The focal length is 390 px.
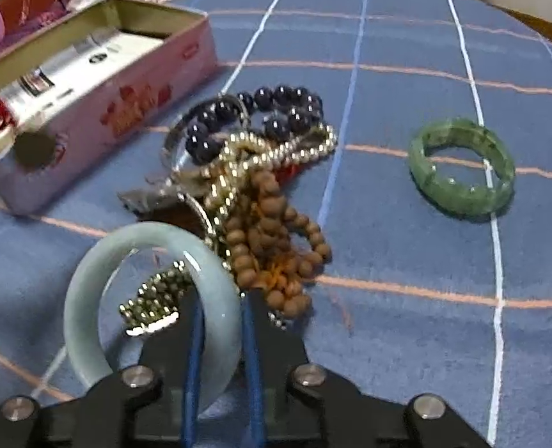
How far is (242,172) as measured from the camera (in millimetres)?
176

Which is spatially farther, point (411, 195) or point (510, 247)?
point (411, 195)

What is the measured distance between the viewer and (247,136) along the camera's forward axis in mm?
191

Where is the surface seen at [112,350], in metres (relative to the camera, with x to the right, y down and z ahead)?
(-0.070, 0.057, 0.156)

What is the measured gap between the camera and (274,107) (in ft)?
0.828

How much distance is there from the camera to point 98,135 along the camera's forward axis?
0.755 ft

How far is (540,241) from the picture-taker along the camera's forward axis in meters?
0.169

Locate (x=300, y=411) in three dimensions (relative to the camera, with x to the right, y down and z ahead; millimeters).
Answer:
(6, 39, 75)

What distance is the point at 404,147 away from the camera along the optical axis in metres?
0.220

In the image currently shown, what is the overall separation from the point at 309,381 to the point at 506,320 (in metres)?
0.118

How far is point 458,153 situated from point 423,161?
4.0 cm

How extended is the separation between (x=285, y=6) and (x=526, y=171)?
0.273 m

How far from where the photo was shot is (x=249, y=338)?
0.099 m

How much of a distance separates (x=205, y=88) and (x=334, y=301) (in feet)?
0.632

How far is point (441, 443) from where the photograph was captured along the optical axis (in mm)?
60

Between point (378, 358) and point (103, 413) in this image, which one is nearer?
point (103, 413)

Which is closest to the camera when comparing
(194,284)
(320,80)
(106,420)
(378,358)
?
(106,420)

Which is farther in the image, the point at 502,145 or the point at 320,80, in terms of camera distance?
the point at 320,80

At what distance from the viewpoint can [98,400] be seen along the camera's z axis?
0.066 m

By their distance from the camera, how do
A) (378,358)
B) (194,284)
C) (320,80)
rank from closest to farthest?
(194,284) → (378,358) → (320,80)

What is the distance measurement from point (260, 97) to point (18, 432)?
9.27 inches

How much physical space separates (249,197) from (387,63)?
18.1 cm

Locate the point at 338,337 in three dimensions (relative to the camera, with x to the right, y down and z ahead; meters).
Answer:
(0.026, 0.046, 0.155)
